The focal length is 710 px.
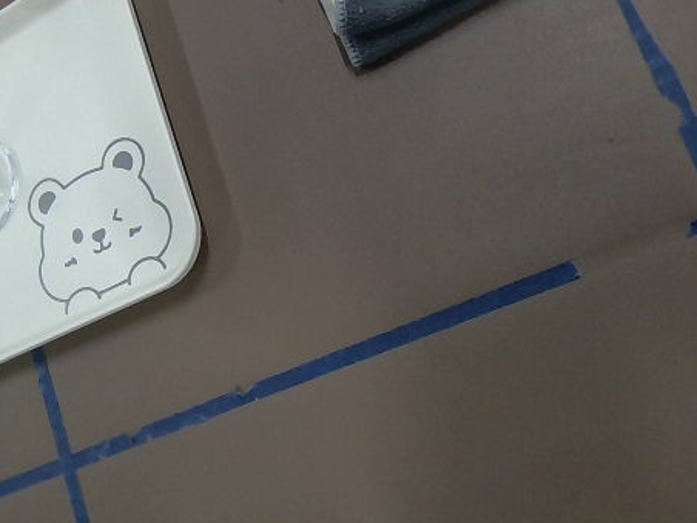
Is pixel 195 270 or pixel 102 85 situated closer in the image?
pixel 195 270

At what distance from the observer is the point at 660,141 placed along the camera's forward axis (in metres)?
0.342

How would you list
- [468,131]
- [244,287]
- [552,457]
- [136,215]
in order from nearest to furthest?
[552,457] < [468,131] < [244,287] < [136,215]

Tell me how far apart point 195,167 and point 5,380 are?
19.1 cm

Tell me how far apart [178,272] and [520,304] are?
0.637ft

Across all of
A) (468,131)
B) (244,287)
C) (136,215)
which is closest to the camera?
(468,131)

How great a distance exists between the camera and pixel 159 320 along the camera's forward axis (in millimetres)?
427

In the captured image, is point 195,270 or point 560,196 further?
point 195,270

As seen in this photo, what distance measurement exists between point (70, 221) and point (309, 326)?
179 millimetres

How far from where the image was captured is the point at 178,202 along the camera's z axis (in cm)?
42.7

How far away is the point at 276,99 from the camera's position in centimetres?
41.3

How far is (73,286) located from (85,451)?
0.103m

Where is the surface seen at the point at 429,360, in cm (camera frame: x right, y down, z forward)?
(4.2, 5.1, 37.0)

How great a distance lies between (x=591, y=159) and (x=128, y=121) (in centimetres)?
27.6

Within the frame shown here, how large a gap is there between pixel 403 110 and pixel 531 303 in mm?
123

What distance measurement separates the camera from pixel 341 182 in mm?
395

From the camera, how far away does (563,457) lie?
0.344 meters

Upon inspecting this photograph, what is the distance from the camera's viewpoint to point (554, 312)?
1.152 ft

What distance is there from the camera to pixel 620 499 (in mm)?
334

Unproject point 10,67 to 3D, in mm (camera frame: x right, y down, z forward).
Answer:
(-231, -132, 484)

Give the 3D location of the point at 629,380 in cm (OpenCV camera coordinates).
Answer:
(13.2, 5.6, 33.7)

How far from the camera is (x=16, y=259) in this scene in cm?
46.7

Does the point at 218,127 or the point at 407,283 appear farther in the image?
the point at 218,127
